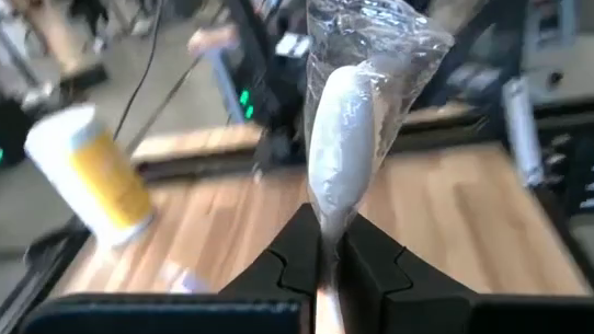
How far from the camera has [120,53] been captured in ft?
16.501

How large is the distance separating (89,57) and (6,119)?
1.566 metres

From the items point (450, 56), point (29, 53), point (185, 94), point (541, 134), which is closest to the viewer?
point (450, 56)

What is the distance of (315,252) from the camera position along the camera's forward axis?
7.6 cm

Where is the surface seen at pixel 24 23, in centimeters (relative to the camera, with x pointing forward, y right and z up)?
(365.5, -288.5, 152.1)

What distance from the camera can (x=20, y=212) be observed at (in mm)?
2456

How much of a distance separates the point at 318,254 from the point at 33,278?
0.681 meters

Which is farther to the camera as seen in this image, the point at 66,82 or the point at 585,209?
the point at 66,82

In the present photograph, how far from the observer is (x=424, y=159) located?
0.606 meters

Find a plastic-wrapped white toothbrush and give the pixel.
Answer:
(339, 139)

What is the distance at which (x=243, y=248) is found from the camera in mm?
540

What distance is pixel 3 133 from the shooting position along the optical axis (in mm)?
2969

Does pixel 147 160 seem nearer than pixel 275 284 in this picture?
No

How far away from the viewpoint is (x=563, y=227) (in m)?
0.445

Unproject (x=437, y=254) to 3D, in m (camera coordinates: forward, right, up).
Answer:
(0.456, 0.180, -0.112)

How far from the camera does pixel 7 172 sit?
9.948 feet

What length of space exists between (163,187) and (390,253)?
711 mm

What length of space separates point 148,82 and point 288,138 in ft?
12.328
